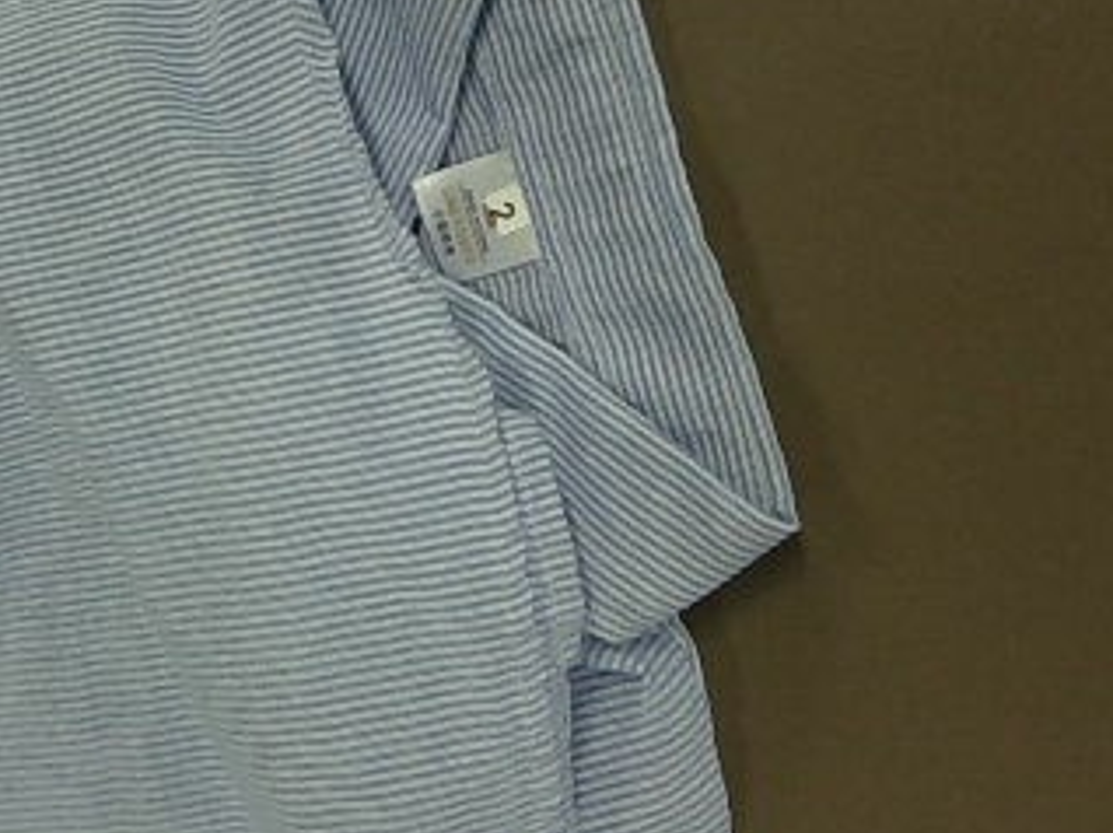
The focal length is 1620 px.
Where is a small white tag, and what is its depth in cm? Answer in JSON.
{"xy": [477, 222], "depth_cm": 36.8}
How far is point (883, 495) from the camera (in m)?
0.338
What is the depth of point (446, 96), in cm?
36.8
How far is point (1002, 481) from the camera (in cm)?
33.0
